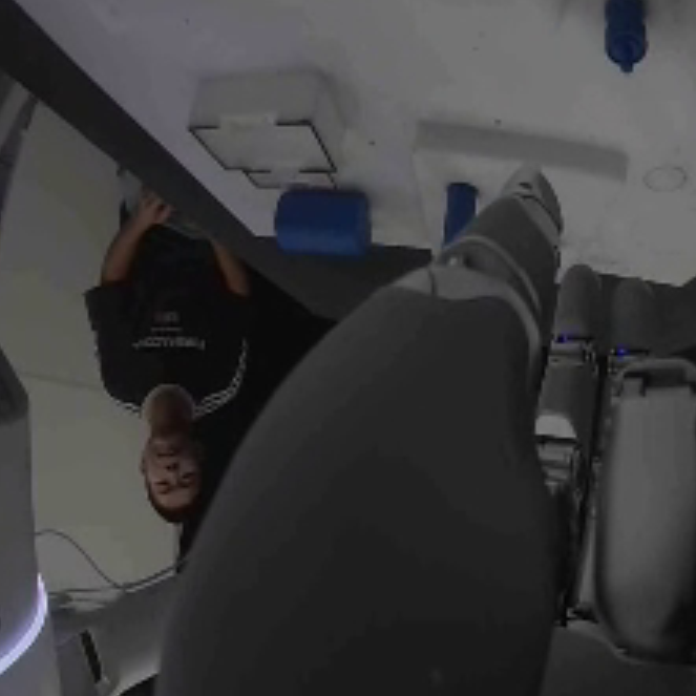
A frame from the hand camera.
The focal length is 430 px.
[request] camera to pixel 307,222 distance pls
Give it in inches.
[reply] 11.4 inches or so.
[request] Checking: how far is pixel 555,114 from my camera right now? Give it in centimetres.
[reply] Pixel 555,114 sits about 16.0 centimetres away.
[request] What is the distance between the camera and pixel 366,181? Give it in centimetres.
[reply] It's roughly 26.9 centimetres from the lens.
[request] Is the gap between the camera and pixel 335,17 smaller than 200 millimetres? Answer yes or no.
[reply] yes
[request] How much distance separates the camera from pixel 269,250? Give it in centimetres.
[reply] I'd say 45.7 centimetres.
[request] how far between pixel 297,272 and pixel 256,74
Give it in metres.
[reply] Estimated: 0.336 metres.
